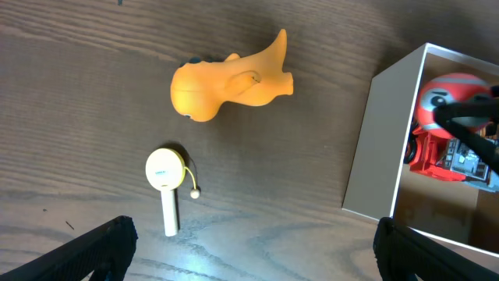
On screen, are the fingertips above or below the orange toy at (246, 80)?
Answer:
In the image, the fingertips are below the orange toy at (246, 80).
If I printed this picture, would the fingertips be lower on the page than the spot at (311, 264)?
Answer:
No.
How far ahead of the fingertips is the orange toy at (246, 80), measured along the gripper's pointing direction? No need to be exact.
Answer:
The orange toy at (246, 80) is 19 cm ahead.
